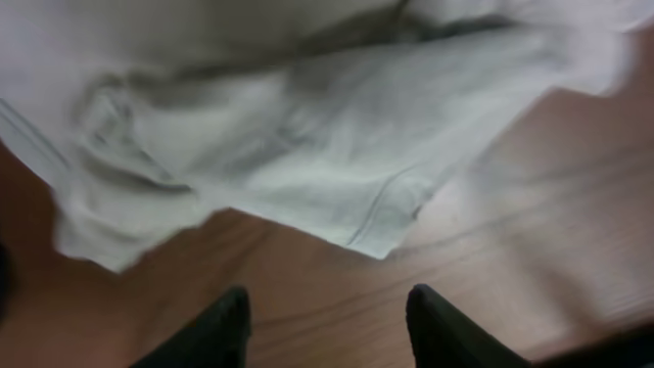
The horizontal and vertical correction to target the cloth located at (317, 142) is five millimetres left and twenty millimetres up.
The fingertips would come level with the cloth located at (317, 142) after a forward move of eighty-two millimetres.
